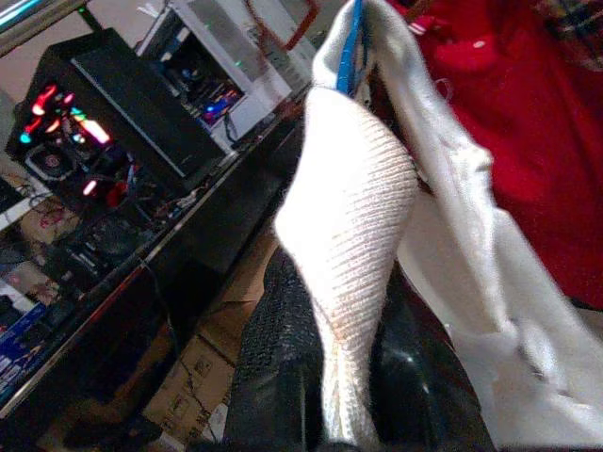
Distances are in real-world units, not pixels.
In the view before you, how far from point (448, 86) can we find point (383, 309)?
49.3 centimetres

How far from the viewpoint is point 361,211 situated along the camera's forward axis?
2.37 inches

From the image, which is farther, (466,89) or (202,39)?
(202,39)

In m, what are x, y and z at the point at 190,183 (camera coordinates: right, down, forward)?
(-0.281, -0.109, 0.950)

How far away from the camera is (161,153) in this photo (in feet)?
3.041

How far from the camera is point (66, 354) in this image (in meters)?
0.626

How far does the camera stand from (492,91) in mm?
485

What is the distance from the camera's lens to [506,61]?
458 mm

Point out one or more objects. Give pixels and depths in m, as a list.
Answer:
- white garment (349,246): 0.059 m

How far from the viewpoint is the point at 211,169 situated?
3.316 feet

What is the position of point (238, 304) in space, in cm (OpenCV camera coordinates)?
(-18.1, 21.4, 106.5)

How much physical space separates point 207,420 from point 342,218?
1173mm

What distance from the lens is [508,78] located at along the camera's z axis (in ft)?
1.536

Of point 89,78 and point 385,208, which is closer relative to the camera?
point 385,208

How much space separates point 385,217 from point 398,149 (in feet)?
0.043

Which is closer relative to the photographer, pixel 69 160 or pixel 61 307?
pixel 61 307

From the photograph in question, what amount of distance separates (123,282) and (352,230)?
0.772 metres

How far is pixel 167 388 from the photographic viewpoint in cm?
102.8
